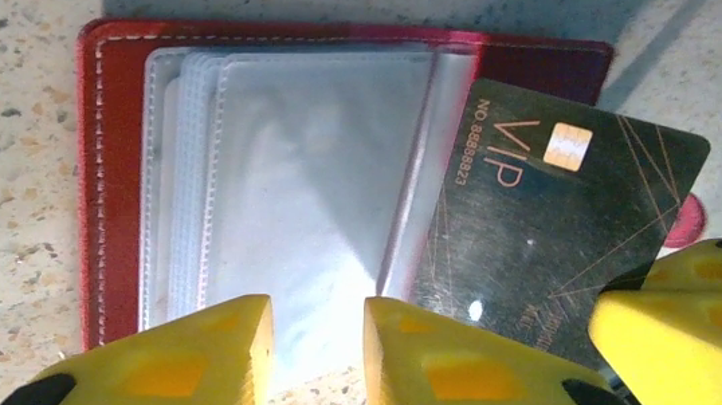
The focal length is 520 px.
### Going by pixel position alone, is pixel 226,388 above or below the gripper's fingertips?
In the image, pixel 226,388 is below the gripper's fingertips.

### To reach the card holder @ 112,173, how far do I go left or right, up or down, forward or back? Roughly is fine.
4 centimetres to the left, 2 centimetres up and 2 centimetres forward.

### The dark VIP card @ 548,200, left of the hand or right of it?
Easy: right.

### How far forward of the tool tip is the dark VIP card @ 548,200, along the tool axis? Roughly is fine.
Something like 4 centimetres.

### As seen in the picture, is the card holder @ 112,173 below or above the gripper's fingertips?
In the picture, the card holder @ 112,173 is above the gripper's fingertips.

